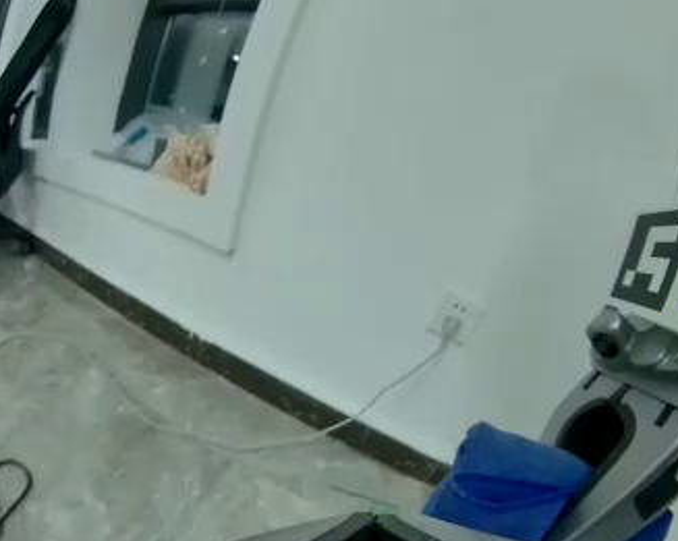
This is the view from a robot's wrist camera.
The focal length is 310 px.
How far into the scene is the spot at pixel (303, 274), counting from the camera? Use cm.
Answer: It's 70.5cm away.
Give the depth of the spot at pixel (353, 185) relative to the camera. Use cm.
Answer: It's about 64.5cm away.
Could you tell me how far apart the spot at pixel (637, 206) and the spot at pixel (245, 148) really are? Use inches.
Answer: 31.3in
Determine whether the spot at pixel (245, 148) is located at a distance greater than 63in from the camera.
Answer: no
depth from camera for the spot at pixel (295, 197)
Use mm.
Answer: Approximately 693mm.
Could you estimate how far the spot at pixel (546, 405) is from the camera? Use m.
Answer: The depth is 0.543m.
